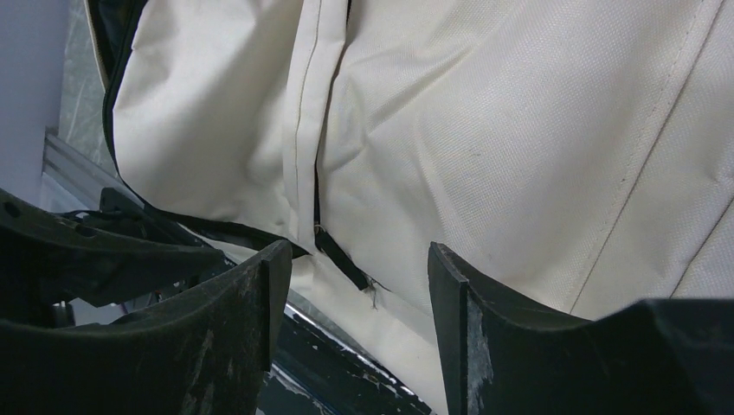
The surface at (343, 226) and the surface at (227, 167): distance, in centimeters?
11.6cm

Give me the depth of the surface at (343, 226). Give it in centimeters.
24.0cm

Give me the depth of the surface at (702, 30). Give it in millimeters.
123mm

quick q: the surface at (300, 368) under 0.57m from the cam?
yes

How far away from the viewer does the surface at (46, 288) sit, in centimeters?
18.4cm

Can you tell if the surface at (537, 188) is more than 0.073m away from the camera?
yes

